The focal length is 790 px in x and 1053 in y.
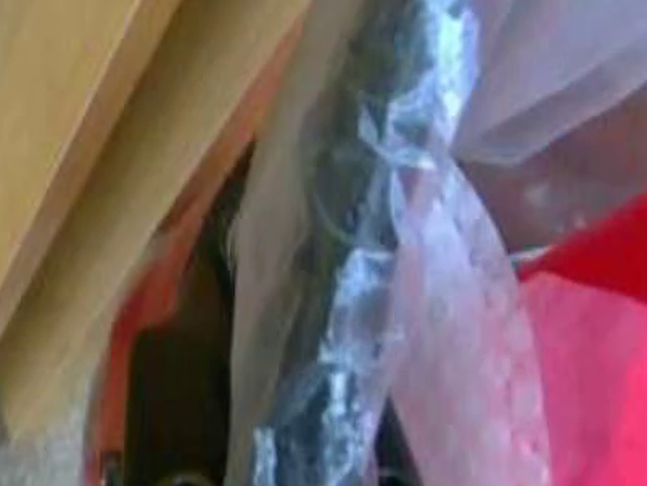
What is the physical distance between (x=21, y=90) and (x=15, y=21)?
16 mm

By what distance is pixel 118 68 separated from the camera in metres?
0.219

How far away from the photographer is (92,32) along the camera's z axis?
0.214 meters

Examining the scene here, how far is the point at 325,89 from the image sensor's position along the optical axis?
0.321 feet

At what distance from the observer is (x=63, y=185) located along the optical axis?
24.7 centimetres

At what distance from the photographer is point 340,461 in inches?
3.56

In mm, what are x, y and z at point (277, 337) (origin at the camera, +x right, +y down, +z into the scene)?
(-6, 8, 91)

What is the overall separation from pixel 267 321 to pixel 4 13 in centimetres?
18.1

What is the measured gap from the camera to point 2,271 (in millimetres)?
265

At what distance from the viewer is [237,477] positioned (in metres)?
0.091

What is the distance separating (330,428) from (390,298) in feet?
0.044

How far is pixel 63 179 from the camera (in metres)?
0.243

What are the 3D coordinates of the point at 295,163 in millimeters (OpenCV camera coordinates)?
(-4, -7, 97)

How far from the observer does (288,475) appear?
8.9 cm

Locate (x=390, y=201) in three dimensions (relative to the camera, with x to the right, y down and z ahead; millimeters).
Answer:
(7, -3, 94)
